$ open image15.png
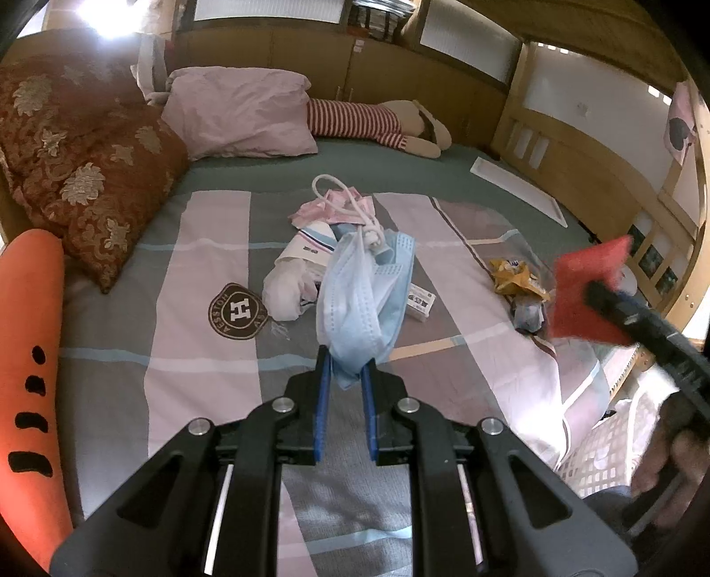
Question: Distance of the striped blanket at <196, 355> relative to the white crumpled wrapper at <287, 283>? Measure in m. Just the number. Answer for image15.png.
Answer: 0.132

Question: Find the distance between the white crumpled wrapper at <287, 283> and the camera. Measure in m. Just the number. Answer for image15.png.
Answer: 0.295

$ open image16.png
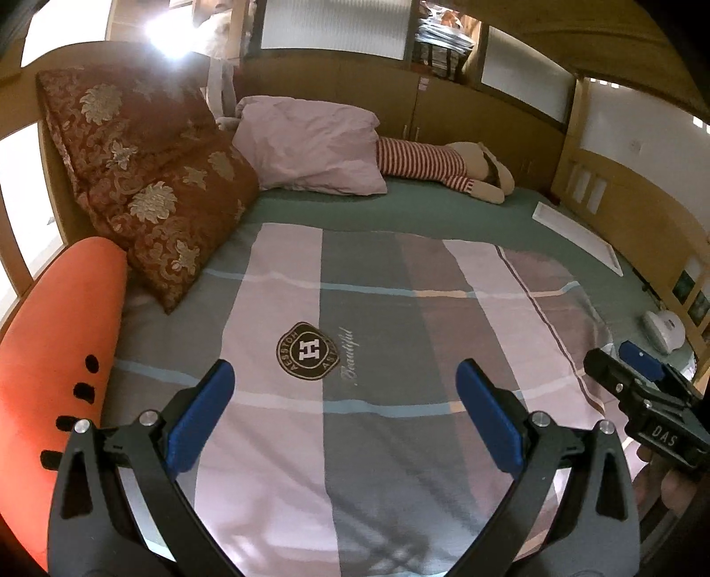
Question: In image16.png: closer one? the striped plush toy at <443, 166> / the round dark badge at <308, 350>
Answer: round dark badge

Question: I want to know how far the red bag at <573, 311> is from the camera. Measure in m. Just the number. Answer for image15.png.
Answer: 0.127

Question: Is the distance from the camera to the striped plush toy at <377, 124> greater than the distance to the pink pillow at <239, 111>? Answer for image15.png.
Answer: Yes

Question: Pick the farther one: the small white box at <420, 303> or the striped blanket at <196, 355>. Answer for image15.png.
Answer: small white box

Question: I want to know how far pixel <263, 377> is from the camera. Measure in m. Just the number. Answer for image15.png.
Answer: 0.263

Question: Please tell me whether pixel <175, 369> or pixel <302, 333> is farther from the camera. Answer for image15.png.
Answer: pixel <302, 333>

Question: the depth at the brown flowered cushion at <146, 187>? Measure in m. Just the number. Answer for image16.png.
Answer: 0.309

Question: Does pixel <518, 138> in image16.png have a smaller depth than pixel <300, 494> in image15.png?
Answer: No

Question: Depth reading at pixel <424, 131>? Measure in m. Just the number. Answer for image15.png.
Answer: 0.965

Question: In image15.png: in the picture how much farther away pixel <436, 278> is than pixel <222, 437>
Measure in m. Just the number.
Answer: 0.362

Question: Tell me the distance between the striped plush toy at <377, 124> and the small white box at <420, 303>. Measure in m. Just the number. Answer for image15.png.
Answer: 0.856

